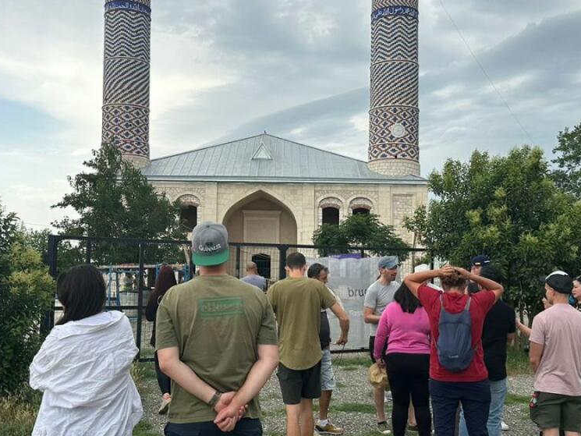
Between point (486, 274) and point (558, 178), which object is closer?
point (486, 274)

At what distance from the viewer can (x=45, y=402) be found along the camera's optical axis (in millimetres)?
2757

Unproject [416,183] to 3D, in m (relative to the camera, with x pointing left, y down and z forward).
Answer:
(-6.52, -1.79, 34.19)

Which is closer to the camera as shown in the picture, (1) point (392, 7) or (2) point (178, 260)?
(2) point (178, 260)

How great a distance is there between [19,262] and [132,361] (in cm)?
439

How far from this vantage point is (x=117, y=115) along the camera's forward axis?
33.3 meters

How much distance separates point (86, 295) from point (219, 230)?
2.02ft

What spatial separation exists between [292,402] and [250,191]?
29.8 meters

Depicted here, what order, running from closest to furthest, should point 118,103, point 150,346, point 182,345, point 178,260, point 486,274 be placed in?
point 182,345 < point 486,274 < point 150,346 < point 178,260 < point 118,103

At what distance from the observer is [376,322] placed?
5984 millimetres

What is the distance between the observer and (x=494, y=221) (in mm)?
11350

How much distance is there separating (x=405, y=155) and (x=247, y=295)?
107 feet

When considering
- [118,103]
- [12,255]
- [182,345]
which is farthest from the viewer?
[118,103]

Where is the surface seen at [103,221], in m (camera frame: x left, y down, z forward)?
(6.16, 0.13, 21.74)

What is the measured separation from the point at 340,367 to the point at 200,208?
80.4ft

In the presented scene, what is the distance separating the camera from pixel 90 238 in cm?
798

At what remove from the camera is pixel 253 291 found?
2858 millimetres

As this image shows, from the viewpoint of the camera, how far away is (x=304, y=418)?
15.2 feet

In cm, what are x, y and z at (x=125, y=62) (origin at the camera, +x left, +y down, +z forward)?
(828, -782, 3299)

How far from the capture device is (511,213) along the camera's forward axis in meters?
11.7

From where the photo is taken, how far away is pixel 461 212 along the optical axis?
39.2 feet

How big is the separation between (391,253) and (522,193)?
2.54 meters

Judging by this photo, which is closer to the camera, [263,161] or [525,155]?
[525,155]
